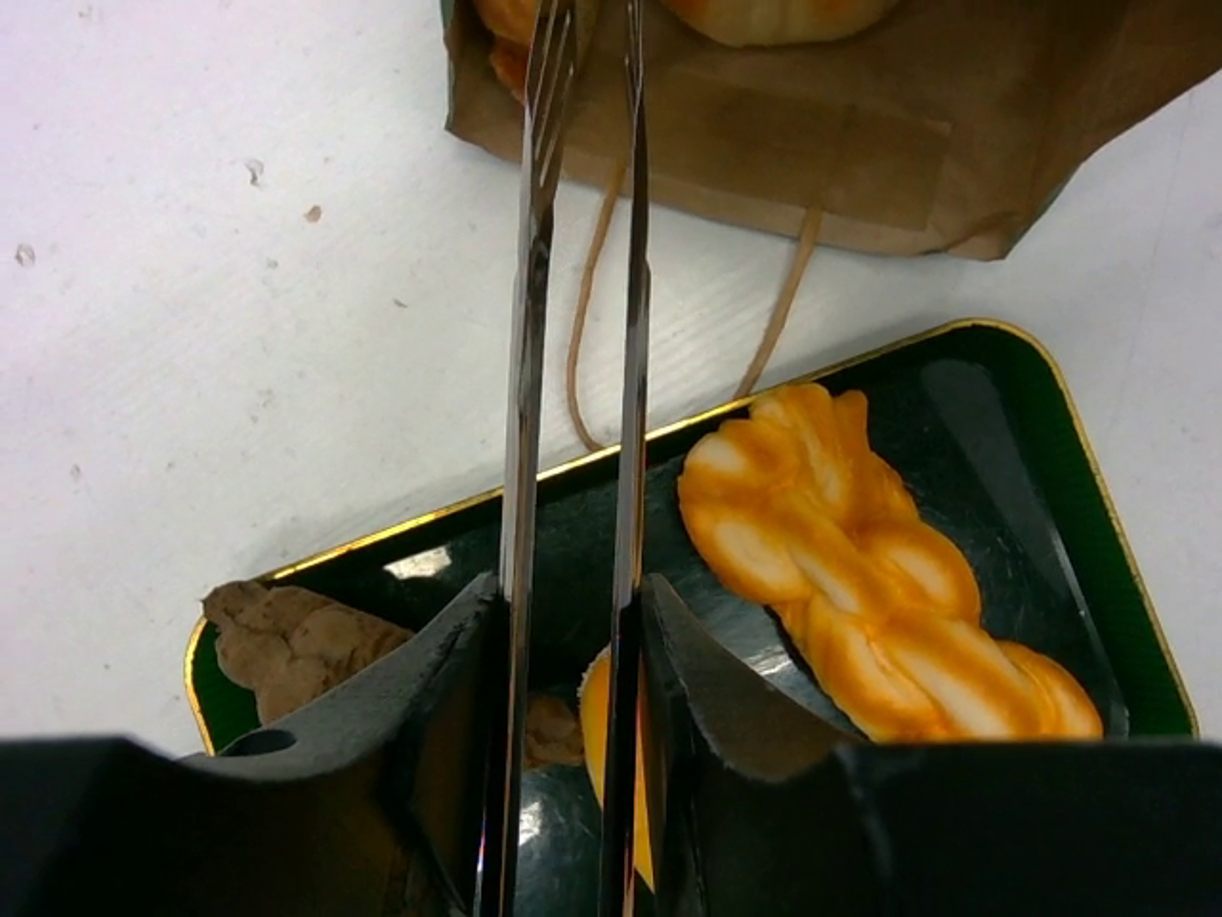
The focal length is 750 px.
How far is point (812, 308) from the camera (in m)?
0.28
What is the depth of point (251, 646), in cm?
21.4
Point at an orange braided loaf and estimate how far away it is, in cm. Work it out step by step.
Position in the image: (808, 526)
Endpoints: (806, 658), (954, 547)
Size in the image = sqrt((954 - 806)**2 + (658 - 547)**2) = 185 px
Physical size ~ 5.9 cm
Depth = focal length * physical size / size in the image = 750 * 5.9 / 185 = 23.9 cm
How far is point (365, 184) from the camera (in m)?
0.28
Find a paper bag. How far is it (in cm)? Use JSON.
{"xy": [930, 128], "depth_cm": 27.2}
